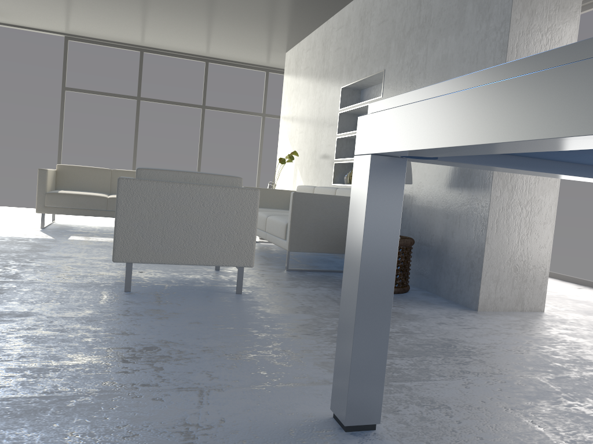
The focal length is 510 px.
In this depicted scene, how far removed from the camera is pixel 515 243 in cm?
301

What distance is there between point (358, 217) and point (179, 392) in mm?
726

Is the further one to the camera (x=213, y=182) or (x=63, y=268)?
(x=63, y=268)

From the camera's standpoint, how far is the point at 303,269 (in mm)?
3876

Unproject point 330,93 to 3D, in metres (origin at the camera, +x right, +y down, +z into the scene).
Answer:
(0.37, -1.37, 5.44)

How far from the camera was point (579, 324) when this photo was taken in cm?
286

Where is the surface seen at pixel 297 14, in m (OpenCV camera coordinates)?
(0.02, -2.26, 5.58)

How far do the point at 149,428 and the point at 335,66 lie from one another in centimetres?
471

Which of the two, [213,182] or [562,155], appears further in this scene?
[213,182]

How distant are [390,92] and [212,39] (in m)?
3.53

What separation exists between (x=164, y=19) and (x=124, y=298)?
4.66m

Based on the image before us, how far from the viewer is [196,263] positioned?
2761mm

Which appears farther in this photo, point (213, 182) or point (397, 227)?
point (213, 182)

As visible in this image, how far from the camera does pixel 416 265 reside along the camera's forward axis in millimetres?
3636

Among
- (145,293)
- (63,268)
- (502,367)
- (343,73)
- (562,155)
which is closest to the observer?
(562,155)

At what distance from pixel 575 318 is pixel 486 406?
1.79m

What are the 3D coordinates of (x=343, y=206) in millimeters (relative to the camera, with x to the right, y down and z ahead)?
(354, -119, 3853)

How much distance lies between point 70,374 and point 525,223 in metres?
2.55

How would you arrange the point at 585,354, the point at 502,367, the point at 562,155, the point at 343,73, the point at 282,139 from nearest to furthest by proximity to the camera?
the point at 562,155, the point at 502,367, the point at 585,354, the point at 343,73, the point at 282,139

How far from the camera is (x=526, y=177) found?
2.99 meters

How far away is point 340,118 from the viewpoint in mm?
5188

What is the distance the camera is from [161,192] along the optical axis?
105 inches

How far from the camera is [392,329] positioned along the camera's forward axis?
2.39m
